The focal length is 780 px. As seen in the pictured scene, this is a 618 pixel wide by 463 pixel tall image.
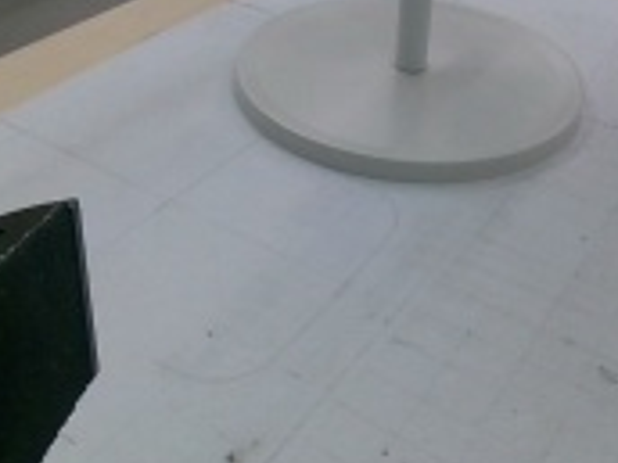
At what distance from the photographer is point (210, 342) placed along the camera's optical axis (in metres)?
0.307

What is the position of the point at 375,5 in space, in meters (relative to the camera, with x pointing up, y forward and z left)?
(0.155, 0.524, -0.046)

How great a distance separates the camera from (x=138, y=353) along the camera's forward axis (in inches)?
11.90

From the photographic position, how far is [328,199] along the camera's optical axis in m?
0.379

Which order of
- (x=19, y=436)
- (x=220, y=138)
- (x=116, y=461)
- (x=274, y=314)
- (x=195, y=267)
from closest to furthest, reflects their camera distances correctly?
(x=19, y=436)
(x=116, y=461)
(x=274, y=314)
(x=195, y=267)
(x=220, y=138)

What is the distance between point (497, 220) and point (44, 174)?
0.731 feet

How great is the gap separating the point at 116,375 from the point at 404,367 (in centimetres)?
10.7

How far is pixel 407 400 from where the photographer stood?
0.941 feet

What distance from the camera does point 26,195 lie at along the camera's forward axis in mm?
378

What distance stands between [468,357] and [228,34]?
302 mm

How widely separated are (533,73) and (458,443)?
26.5cm

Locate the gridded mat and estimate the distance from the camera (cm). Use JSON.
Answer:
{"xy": [461, 360], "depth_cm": 30.1}

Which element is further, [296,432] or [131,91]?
[131,91]

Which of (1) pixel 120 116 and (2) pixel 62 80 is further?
(2) pixel 62 80

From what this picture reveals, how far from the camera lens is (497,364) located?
300 mm

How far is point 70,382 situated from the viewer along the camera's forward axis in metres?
0.090

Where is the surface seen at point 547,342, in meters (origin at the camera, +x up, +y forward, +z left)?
(-0.044, 0.308, -0.096)

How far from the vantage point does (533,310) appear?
0.322 meters
